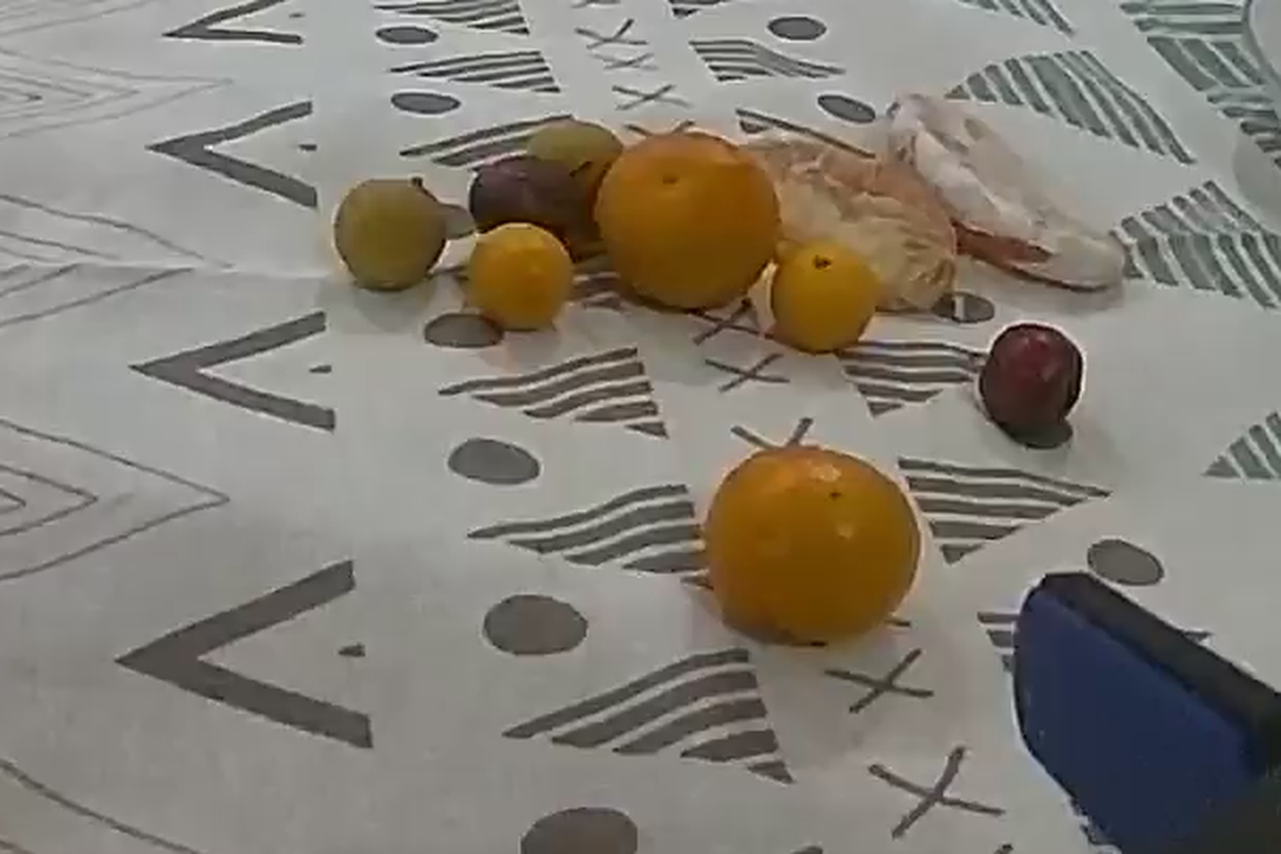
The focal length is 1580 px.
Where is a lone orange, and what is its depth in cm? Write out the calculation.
Position in the image: (812, 542)
Edges: (702, 521), (919, 575)
Apparent size = √((919 - 702)² + (575 - 521)²) = 224 px
Real size ≈ 4.1 cm
Distance = focal length × real size / apparent size = 1580 × 4.1 / 224 = 28.9 cm
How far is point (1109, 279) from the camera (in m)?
0.39
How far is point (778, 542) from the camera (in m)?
0.27
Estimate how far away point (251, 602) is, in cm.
28.1
